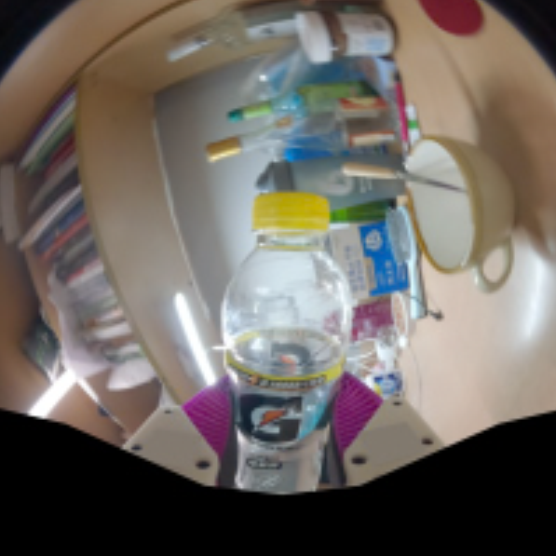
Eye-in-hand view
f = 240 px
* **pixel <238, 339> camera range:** 3.9 inches
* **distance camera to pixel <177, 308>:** 18.9 inches
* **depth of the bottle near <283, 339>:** 3.7 inches
